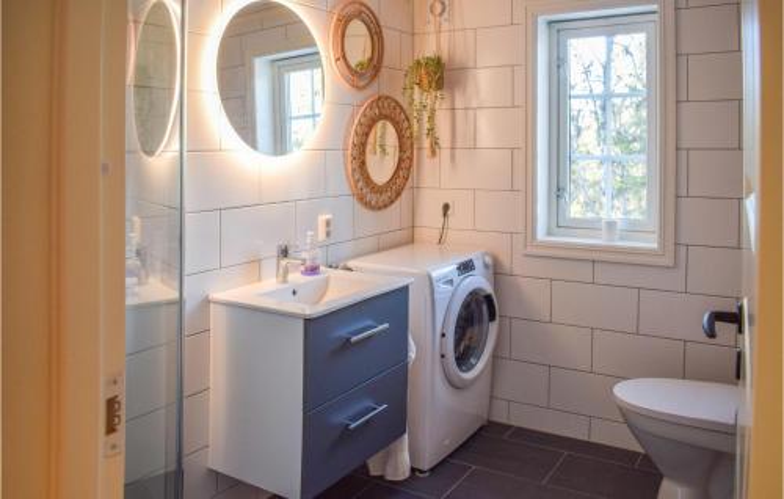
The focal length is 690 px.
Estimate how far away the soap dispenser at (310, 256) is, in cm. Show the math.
Endpoints: (310, 230), (310, 276)
Actual span ~ 17.3 cm
Apparent span = 276 - 230 = 46 px
Depth = focal length * actual span / apparent span = 690 * 17.3 / 46 = 259.5 cm
